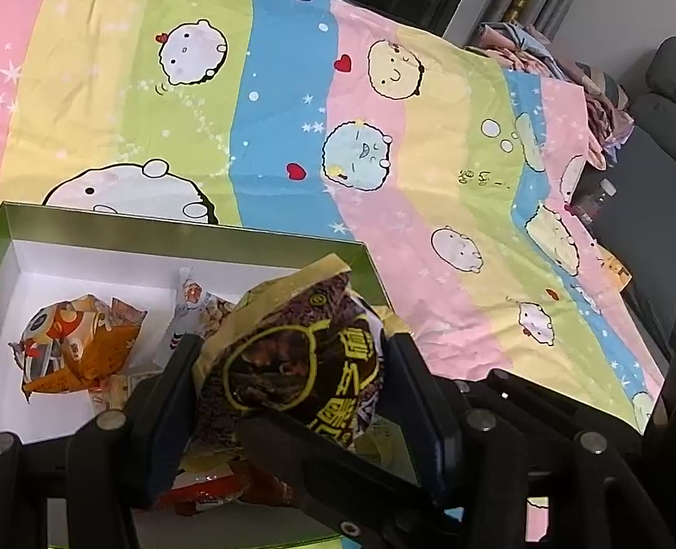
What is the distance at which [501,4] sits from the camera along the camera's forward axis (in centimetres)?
101.7

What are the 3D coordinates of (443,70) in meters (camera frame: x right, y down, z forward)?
(0.169, -0.308, 0.539)

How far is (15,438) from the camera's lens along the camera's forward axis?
6.0cm

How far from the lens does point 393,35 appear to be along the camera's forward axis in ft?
1.63

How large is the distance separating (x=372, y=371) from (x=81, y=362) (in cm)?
17.3

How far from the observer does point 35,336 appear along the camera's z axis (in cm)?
16.6

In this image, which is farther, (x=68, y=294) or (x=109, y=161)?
(x=109, y=161)

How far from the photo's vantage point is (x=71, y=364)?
17.7cm

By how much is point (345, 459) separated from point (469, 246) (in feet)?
1.51

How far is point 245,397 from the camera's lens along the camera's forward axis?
0.10 metres

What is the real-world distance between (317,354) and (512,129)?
633 mm

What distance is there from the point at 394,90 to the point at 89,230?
0.43 m

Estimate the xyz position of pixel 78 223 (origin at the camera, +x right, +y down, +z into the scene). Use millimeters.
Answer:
(-167, -31, 216)

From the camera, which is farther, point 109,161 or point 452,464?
point 109,161

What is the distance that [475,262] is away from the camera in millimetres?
484

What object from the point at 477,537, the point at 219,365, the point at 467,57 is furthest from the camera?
the point at 467,57

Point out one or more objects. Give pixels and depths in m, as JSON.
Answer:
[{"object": "striped cartoon blanket", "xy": [170, 78], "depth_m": 0.347}, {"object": "green-rimmed box", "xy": [184, 234], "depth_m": 0.249}, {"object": "orange packet", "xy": [80, 350], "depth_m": 0.185}]

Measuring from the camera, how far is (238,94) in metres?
0.40
